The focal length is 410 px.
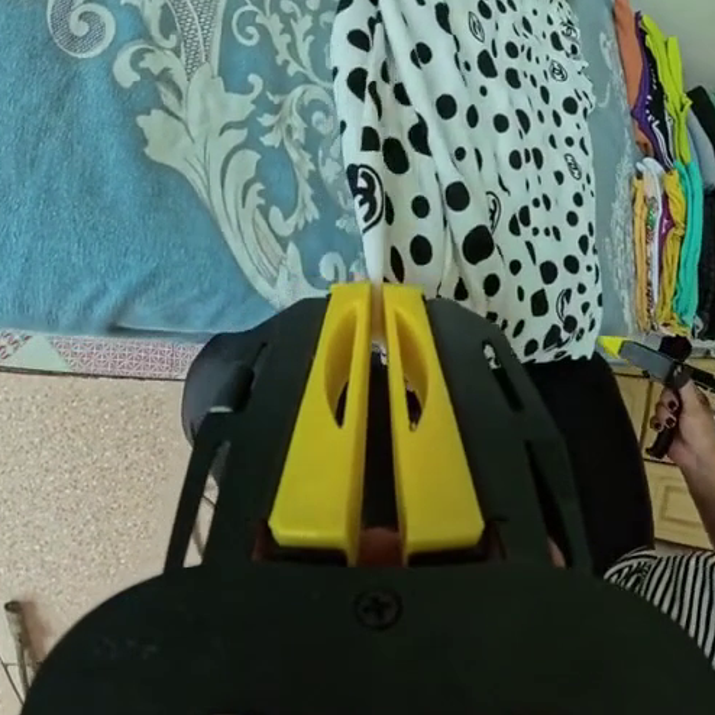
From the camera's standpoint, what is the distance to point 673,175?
0.68 metres

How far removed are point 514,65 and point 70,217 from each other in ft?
1.57

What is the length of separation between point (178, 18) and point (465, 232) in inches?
9.56

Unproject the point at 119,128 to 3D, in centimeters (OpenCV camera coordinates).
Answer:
(-11.5, -10.4, 15.3)

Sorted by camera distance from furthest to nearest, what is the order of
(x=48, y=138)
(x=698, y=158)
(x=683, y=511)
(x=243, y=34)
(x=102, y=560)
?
(x=683, y=511), (x=698, y=158), (x=102, y=560), (x=243, y=34), (x=48, y=138)

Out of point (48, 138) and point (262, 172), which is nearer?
point (48, 138)

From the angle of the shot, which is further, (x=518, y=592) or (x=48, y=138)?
(x=48, y=138)

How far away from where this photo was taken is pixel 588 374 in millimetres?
565

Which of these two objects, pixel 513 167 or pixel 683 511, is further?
pixel 683 511

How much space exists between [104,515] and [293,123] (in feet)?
2.58

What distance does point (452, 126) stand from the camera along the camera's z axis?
287 millimetres

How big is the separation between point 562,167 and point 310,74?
0.40 metres

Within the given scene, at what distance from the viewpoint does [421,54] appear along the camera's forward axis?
0.26 metres

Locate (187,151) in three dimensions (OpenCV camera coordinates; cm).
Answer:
(-8.8, -10.1, 17.8)

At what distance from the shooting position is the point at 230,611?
0.170ft

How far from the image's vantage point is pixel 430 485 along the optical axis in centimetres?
7.2

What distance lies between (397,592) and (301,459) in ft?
0.10

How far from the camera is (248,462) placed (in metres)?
0.08

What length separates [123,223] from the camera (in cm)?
16.3

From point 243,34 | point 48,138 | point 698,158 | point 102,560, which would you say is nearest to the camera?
point 48,138

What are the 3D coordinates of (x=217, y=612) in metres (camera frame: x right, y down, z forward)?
(-0.020, 0.037, 0.051)

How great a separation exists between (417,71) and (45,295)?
0.28 metres

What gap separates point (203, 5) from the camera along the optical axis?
16.5 cm
